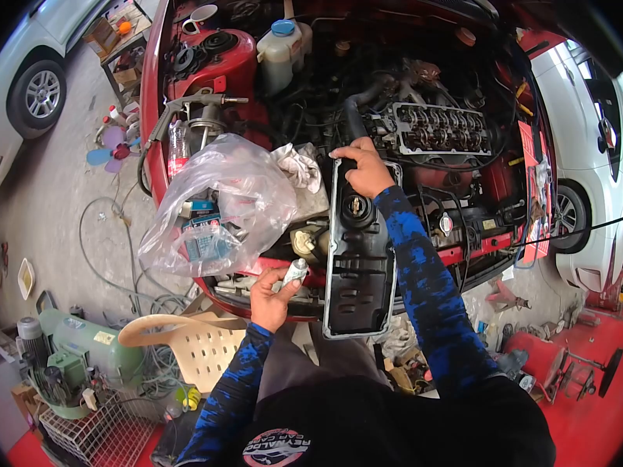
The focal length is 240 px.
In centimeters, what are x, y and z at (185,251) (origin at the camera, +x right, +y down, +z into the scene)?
(-27.5, 3.6, 47.1)

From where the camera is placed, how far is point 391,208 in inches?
15.02

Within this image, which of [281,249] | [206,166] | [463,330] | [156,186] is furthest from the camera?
[281,249]

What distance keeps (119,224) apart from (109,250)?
0.631 ft

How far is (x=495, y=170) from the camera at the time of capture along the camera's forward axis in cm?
79.8

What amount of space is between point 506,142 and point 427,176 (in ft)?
1.496

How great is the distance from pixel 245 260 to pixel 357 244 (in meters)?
0.249

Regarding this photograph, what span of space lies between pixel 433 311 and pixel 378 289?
22.5 cm

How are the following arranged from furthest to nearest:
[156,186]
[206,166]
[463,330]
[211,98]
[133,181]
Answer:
[133,181] → [156,186] → [211,98] → [206,166] → [463,330]

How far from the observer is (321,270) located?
55.1 cm

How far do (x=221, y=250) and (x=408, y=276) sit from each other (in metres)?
0.338

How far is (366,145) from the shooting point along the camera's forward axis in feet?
1.412

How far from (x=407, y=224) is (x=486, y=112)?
0.702m

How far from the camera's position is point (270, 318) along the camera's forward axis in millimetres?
391

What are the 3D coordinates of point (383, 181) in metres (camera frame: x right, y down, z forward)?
(0.123, -0.091, 0.391)

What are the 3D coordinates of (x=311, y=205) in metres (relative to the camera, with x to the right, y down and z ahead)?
(-0.001, -0.060, 0.510)

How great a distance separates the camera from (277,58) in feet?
1.679

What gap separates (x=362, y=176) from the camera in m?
0.400

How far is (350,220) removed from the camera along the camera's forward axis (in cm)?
54.0

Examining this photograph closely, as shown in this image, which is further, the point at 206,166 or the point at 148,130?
the point at 148,130

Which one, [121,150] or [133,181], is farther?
[133,181]

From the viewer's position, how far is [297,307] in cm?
55.5

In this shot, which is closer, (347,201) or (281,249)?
(347,201)
